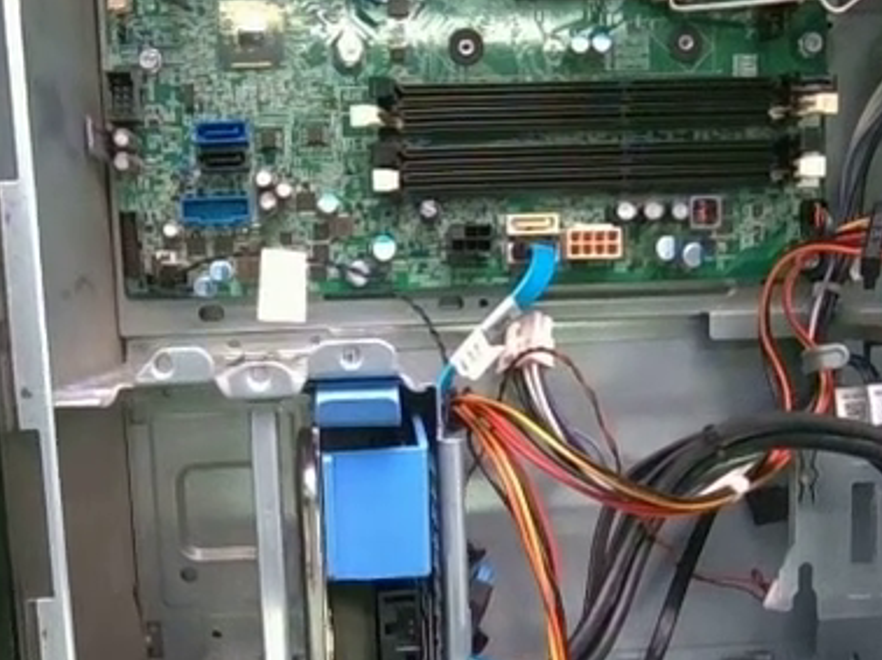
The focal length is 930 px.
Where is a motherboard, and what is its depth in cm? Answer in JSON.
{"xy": [402, 64], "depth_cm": 31.7}
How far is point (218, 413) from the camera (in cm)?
34.2
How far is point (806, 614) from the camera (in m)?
0.361
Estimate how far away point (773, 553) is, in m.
0.360
